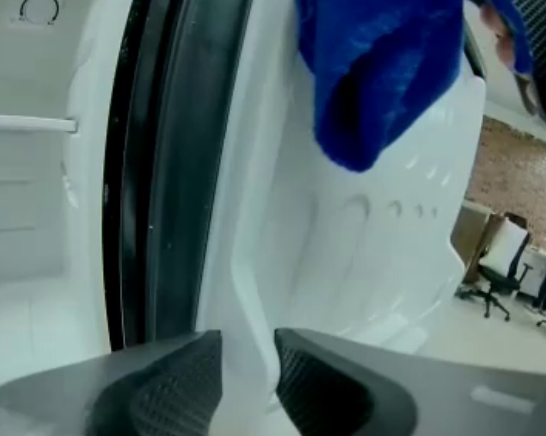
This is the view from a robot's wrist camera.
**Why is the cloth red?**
It's blue, not red.

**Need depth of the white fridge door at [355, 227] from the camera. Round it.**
17 cm

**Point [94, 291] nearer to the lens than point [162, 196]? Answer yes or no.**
No

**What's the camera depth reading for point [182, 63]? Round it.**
7 cm

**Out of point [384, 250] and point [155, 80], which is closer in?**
Point [155, 80]

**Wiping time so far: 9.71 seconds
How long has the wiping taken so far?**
The wiping has taken 9.71 seconds so far.

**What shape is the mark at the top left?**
It is roughly circular.

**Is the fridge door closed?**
No, it's open.

